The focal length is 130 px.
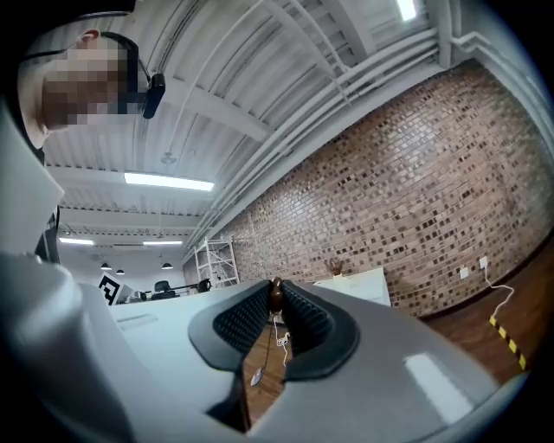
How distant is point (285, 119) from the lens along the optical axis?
5.447 ft

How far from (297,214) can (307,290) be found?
5.742 feet

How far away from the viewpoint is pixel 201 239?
14.530 feet

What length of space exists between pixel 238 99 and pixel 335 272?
2274 millimetres

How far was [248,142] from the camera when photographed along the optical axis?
1.880m

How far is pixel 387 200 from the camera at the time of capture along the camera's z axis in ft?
3.551

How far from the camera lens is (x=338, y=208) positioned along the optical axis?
1.437 m

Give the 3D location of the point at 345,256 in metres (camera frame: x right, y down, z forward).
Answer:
(0.758, 0.429, 1.344)

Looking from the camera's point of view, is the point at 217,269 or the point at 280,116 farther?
the point at 217,269

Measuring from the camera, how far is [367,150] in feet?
3.952

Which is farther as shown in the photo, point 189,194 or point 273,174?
point 189,194

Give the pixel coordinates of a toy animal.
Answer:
(274, 295)

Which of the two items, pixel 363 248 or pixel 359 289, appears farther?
pixel 363 248

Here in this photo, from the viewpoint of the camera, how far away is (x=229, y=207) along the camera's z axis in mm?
3146

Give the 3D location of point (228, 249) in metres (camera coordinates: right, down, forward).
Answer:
(-1.229, 0.768, 3.051)

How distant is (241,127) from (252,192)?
1296 mm

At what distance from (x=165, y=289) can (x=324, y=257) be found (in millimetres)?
2655

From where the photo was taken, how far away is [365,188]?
48.49 inches
